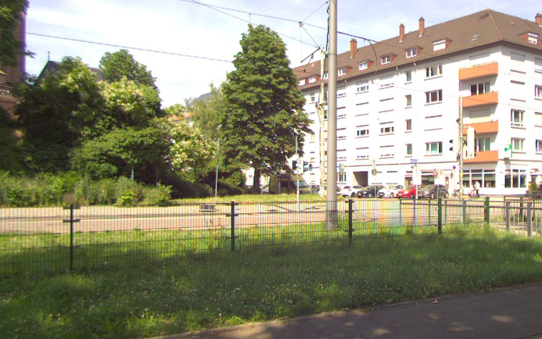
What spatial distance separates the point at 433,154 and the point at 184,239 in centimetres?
4449

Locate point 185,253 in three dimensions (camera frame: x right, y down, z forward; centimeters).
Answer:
(-156, 150, 860)

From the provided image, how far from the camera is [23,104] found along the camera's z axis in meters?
36.4

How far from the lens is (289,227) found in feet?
45.2

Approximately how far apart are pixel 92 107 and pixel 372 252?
2921cm

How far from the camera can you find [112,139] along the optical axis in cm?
3208

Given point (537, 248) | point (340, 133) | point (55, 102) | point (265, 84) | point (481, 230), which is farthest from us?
point (340, 133)

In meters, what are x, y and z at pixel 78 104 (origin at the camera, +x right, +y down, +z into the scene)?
(-13.20, -4.32, 33.15)

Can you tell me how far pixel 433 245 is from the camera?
8.67 m

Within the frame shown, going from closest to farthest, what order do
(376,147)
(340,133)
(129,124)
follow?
1. (129,124)
2. (376,147)
3. (340,133)

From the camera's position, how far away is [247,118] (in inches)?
1656

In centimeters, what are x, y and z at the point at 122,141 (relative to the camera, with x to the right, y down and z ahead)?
(-986, -180, 3172)

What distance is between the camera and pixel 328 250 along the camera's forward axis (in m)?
8.69

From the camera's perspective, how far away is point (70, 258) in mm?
8574

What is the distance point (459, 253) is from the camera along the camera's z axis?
786 cm

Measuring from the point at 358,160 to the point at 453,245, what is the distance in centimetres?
5112

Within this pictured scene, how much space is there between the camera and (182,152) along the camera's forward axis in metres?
32.9

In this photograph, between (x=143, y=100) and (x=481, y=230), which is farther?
(x=143, y=100)

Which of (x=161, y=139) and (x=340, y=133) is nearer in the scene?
(x=161, y=139)

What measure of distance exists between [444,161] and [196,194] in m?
29.0

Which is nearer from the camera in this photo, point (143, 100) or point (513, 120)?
point (143, 100)

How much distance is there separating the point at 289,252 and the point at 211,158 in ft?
114

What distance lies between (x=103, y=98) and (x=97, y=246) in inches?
997
